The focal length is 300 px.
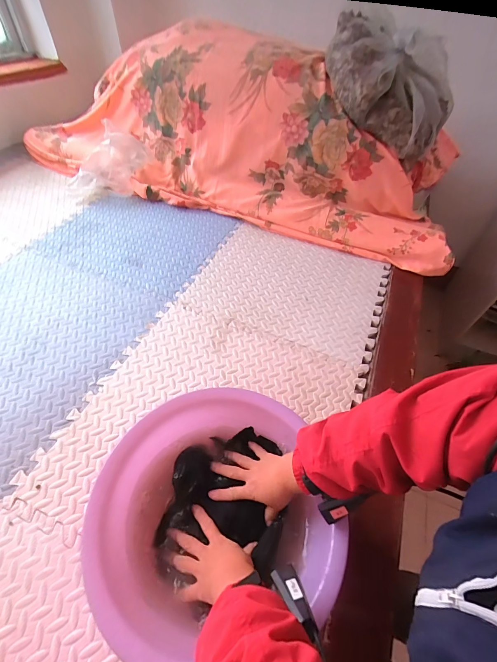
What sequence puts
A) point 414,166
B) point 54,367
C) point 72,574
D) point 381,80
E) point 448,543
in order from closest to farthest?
point 448,543 → point 72,574 → point 54,367 → point 381,80 → point 414,166

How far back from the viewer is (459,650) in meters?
0.188

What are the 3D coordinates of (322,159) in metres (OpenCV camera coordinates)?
(0.249, -0.572, 1.017)

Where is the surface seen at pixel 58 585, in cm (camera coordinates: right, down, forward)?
(-30.0, 40.2, 48.0)

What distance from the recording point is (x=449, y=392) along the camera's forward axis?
302 mm

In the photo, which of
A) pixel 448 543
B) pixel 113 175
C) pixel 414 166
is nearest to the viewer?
pixel 448 543

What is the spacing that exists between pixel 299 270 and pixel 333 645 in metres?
0.872

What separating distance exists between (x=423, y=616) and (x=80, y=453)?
1.966 ft

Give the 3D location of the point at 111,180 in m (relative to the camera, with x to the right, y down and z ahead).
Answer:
(-0.538, -0.593, 1.199)

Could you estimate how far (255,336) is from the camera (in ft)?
2.704

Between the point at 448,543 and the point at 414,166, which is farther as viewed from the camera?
the point at 414,166

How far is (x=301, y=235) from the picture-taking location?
3.624 ft

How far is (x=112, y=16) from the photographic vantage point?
1622mm

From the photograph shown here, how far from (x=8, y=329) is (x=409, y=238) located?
121.8cm

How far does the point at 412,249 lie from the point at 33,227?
1.319 metres

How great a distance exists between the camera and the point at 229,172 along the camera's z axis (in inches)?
45.95

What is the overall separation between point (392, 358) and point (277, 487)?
49.3 cm

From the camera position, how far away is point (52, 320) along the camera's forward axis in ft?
2.704

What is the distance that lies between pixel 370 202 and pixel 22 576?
1.289m

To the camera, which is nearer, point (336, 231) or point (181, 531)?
point (181, 531)

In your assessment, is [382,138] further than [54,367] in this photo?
Yes

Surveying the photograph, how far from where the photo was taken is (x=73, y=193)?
1211 millimetres

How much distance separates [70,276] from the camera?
949mm
